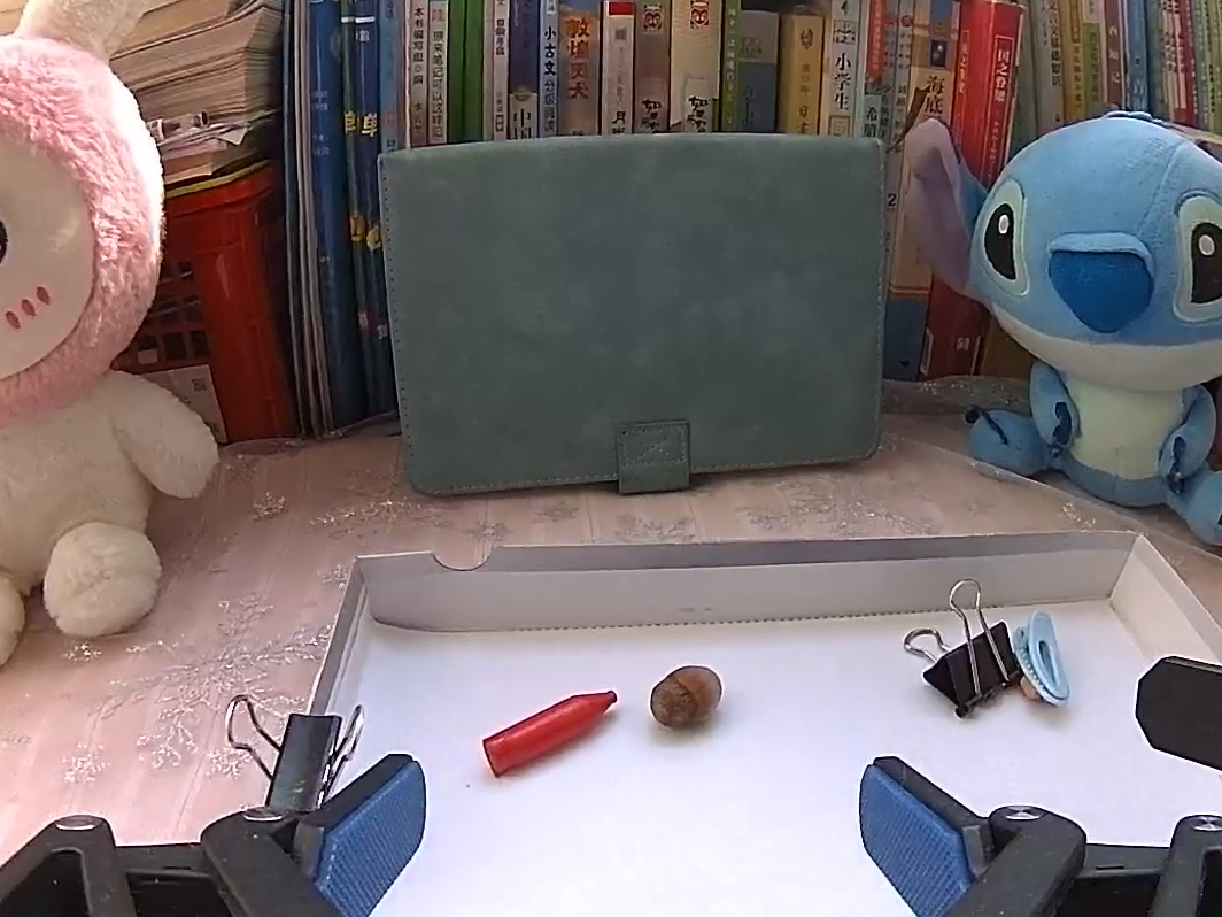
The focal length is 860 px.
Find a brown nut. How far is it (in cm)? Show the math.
Location: (688, 695)
Opposite edges: (658, 721), (716, 674)
Span in pixels = sqrt((716 - 658)**2 + (721 - 674)**2) = 75 px
Physical span ~ 2.3 cm
Depth = focal length * physical span / span in pixels = 860 * 2.3 / 75 = 26.4 cm
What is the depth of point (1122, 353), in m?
0.33
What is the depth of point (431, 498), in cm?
37.3
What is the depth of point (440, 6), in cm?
31.9
